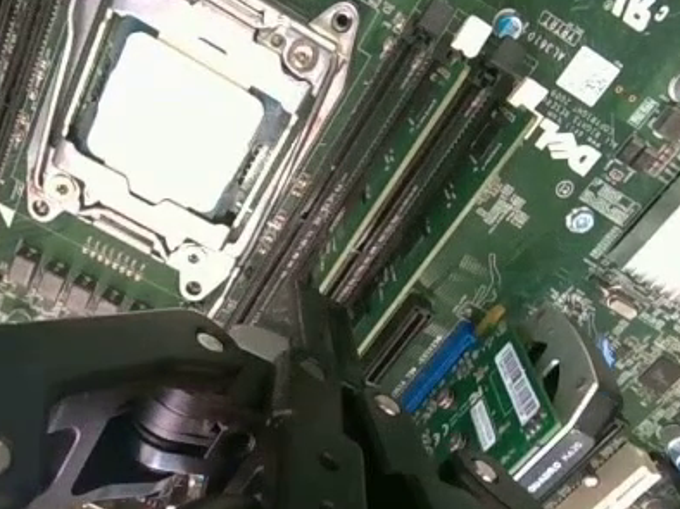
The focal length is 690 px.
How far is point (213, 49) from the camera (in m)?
0.19
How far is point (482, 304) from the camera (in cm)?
22.6
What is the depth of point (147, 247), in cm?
22.1
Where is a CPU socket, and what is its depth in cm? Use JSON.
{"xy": [192, 95], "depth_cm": 19.3}
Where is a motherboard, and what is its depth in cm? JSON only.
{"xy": [537, 157], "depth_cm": 20.0}
